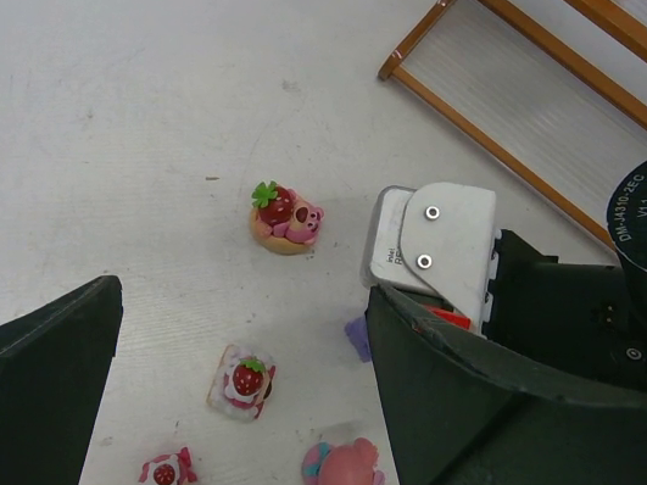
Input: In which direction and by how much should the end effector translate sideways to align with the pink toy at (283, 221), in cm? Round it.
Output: right 2 centimeters
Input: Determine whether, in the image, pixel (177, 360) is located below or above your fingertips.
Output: below
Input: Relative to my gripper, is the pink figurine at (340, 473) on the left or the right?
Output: right
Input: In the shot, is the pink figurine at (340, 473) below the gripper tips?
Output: yes
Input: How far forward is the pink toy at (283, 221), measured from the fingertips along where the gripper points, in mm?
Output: 176 millimeters
